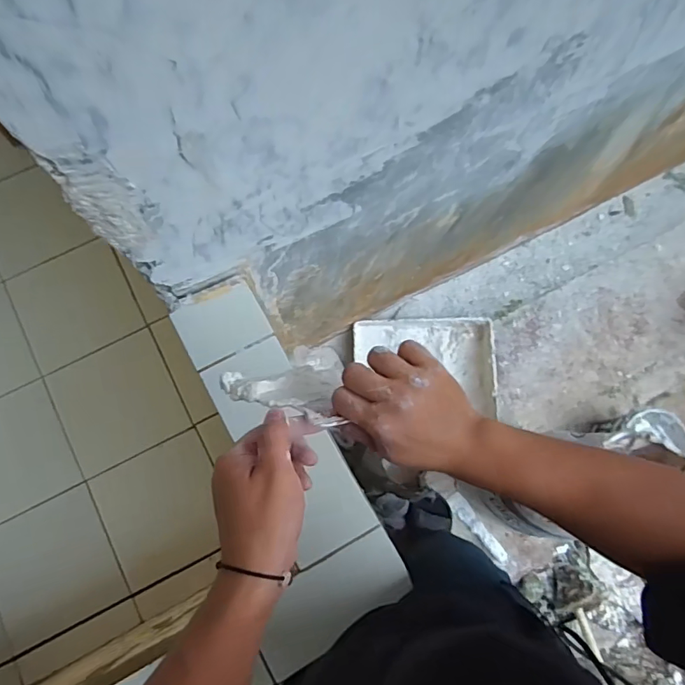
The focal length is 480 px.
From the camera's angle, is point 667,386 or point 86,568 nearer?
point 86,568

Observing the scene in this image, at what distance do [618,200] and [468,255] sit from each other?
21.99 inches

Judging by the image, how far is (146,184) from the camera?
0.488 meters

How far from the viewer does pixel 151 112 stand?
422 mm

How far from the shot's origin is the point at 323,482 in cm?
64.0

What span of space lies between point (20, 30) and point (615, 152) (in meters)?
1.142

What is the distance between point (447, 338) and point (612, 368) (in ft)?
1.527

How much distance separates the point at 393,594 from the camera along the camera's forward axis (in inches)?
24.02

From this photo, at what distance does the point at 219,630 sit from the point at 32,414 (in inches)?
47.88

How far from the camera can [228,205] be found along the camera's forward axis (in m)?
0.578

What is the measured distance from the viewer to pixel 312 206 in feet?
2.215

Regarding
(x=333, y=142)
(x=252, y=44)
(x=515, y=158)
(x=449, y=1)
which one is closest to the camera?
(x=252, y=44)

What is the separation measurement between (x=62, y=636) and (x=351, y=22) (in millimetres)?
1381

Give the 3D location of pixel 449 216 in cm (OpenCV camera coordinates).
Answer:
(20.5, -23.8, 95.5)

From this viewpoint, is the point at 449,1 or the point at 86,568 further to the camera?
the point at 86,568

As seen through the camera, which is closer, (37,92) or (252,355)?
(37,92)

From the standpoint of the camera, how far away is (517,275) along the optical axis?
137.2cm

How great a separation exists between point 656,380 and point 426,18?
119.3 cm

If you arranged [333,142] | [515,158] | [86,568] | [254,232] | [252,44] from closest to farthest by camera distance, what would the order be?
[252,44]
[333,142]
[254,232]
[515,158]
[86,568]

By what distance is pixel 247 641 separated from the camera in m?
0.275

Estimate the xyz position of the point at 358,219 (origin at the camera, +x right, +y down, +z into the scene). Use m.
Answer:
(0.025, -0.190, 0.777)

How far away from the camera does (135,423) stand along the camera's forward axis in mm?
1235

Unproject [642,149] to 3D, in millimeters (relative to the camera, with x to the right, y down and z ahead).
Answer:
(698, -444, 1172)
